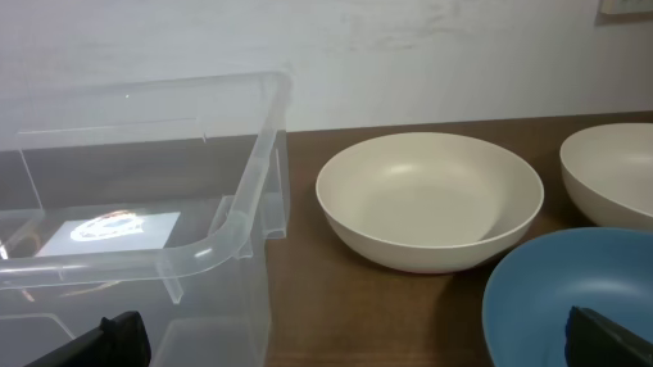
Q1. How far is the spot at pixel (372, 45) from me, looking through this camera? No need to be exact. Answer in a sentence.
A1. The range from the camera to the spot at pixel (372, 45) is 557 mm.

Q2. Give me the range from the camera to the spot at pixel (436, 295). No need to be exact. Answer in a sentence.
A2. The distance from the camera to the spot at pixel (436, 295) is 320 mm.

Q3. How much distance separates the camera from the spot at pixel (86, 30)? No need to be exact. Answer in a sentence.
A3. From where the picture was taken, the spot at pixel (86, 30) is about 568 mm away.

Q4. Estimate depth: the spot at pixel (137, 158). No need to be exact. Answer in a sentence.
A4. From where the picture was taken, the spot at pixel (137, 158) is about 448 mm away.

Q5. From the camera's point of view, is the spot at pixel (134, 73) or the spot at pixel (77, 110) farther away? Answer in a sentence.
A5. Between the spot at pixel (134, 73) and the spot at pixel (77, 110), the one that lies farther from the camera is the spot at pixel (134, 73).

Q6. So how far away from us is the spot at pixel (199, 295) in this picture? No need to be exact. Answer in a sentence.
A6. The camera sees the spot at pixel (199, 295) at a depth of 210 mm.

